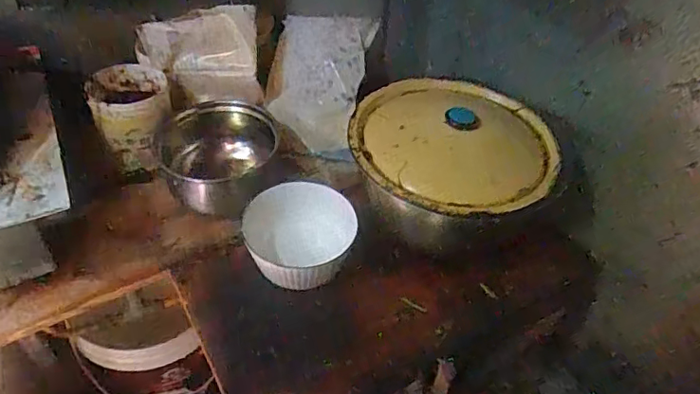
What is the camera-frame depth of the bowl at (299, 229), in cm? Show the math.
Edge pixels: (241, 230), (358, 230)
True span parallel to the image plane ≈ 15.4 cm
Span in the image = 358 - 241 = 117 px
Focal length ≈ 540 px
Distance = focal length * true span / span in the image = 540 * 15.4 / 117 = 71.1 cm
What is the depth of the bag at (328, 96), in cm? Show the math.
Edge pixels: (343, 16), (311, 153)
True span parallel to the image plane ≈ 22.7 cm
Span in the image = sqrt((343 - 311)^2 + (153 - 16)^2) = 141 px
Distance = focal length * true span / span in the image = 540 * 22.7 / 141 = 86.9 cm
